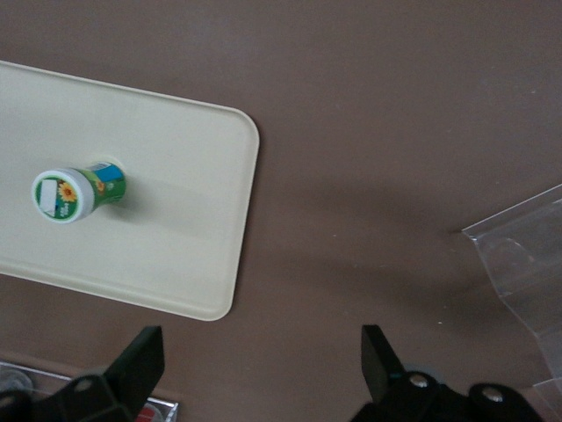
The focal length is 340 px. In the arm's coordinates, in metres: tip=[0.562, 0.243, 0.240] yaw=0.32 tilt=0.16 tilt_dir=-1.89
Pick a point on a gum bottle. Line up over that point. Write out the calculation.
Gum bottle: pixel (75, 193)
Where the gripper would land: (297, 202)
Offset right in the picture: about -0.211 m
Offset up in the picture: about 0.028 m
Picture right, in the arm's axes = (cos(yaw), sin(yaw)) = (cos(0.32), sin(0.32)) = (0.949, 0.315)
Picture up, in the arm's axes = (-sin(yaw), cos(yaw)) = (-0.315, 0.949)
Move = offset right * picture right + offset up * picture up = -0.211 * (0.949, 0.315) + 0.028 * (-0.315, 0.949) = (-0.209, -0.040) m
New position = tip + move = (0.562, 0.243) + (-0.209, -0.040) = (0.353, 0.203) m
Length of the move = sqrt((-0.209)^2 + (-0.040)^2) = 0.213 m
Lined up already (within 0.02 m)? 0.213 >= 0.02, so no
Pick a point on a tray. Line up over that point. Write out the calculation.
Tray: pixel (184, 264)
Where the gripper would land: (297, 202)
Offset right in the picture: about -0.143 m
Offset up in the picture: about -0.080 m
Picture right, in the arm's axes = (cos(yaw), sin(yaw)) = (cos(0.32), sin(0.32)) = (0.949, 0.315)
Picture up, in the arm's axes = (-sin(yaw), cos(yaw)) = (-0.315, 0.949)
Move = offset right * picture right + offset up * picture up = -0.143 * (0.949, 0.315) + (-0.080) * (-0.315, 0.949) = (-0.111, -0.121) m
New position = tip + move = (0.562, 0.243) + (-0.111, -0.121) = (0.451, 0.122) m
Length of the move = sqrt((-0.111)^2 + (-0.121)^2) = 0.164 m
Lined up already (within 0.02 m)? 0.164 >= 0.02, so no
